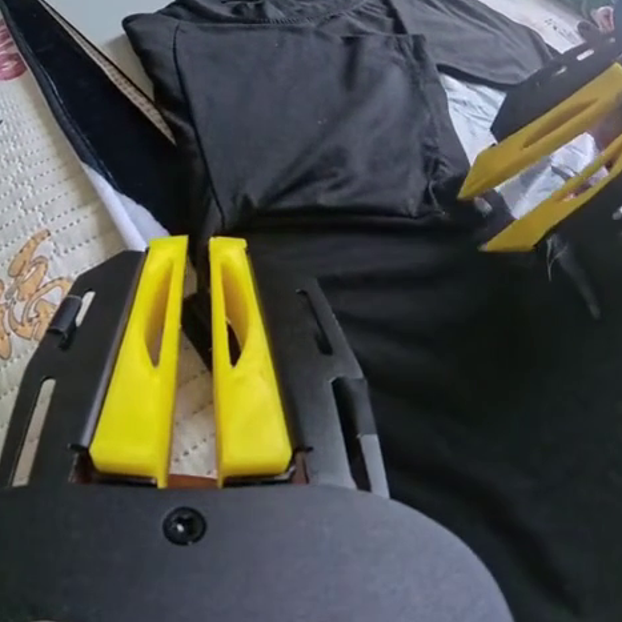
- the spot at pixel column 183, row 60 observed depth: 10.7 in
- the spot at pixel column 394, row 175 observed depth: 10.5 in
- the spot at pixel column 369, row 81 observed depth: 12.1 in
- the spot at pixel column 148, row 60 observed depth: 10.5 in
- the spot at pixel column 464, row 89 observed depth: 13.3 in
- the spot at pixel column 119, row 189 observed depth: 8.9 in
